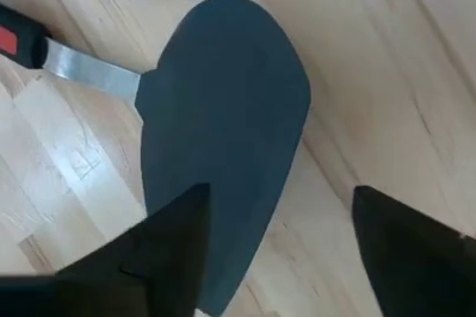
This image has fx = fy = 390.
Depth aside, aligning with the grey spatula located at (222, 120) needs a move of 0.8 inches left and 0.4 inches up.
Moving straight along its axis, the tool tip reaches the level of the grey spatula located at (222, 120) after 1.6 inches.
